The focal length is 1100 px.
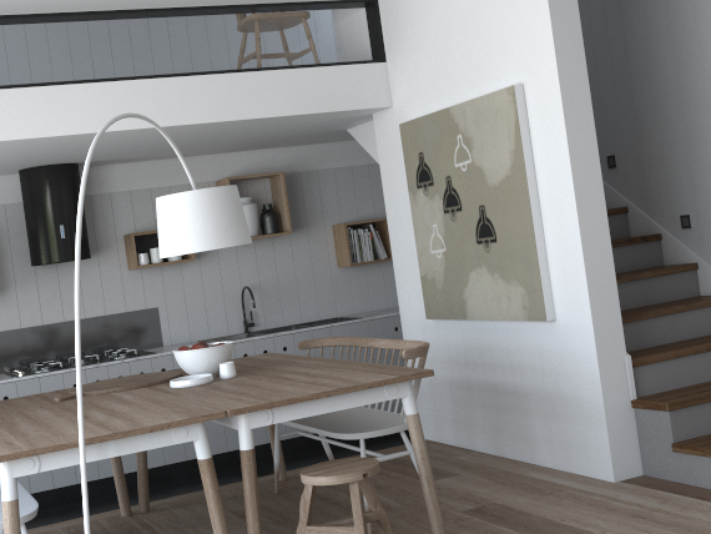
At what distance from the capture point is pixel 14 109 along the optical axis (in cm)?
601

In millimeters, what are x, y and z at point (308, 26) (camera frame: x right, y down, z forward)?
(-298, -1502, 6847)

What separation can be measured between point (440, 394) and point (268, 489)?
4.20 feet

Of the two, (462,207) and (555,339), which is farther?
(462,207)

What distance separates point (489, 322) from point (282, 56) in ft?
6.81

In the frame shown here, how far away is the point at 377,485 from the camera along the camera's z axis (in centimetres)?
605

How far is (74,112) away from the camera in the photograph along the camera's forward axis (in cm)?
615

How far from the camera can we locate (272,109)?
6646 mm

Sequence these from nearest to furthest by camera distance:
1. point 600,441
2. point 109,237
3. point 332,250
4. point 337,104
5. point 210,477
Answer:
1. point 210,477
2. point 600,441
3. point 337,104
4. point 109,237
5. point 332,250

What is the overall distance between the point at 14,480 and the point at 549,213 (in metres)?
2.92

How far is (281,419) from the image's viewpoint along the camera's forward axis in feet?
14.8

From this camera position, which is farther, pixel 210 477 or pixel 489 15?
pixel 489 15

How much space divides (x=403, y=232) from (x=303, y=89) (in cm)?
113

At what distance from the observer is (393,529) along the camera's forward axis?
5.11 meters

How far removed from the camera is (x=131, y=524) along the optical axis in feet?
19.4

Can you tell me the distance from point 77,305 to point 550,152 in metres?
2.57

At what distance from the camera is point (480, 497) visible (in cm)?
550

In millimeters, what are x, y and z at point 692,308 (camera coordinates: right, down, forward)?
(1827, 224, 6030)

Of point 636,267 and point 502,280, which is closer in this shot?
point 502,280

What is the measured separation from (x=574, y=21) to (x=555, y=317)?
1.49 meters

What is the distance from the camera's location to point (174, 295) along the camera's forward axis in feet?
27.2

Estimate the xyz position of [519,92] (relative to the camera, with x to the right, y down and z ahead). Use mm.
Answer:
(836, -892, 5646)

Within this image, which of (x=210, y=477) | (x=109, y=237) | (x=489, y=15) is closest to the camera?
(x=210, y=477)
